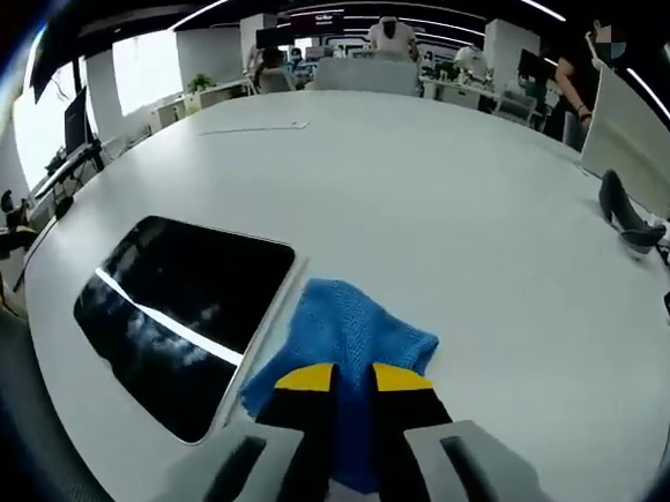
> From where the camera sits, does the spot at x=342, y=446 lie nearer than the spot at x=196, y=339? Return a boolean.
True
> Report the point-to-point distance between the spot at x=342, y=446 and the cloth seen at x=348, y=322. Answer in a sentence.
The cloth seen at x=348, y=322 lies at a distance from the spot at x=342, y=446 of about 61mm.
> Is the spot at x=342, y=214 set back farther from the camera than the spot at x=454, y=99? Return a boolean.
False
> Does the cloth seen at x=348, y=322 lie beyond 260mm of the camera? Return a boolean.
False
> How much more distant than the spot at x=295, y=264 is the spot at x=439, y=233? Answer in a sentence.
Measured from the camera, the spot at x=439, y=233 sits behind the spot at x=295, y=264 by 29mm.
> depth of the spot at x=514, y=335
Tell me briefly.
The spot at x=514, y=335 sits 128mm from the camera.
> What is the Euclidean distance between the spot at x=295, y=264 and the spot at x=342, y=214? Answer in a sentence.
The vector from the spot at x=295, y=264 to the spot at x=342, y=214 has a length of 76mm.
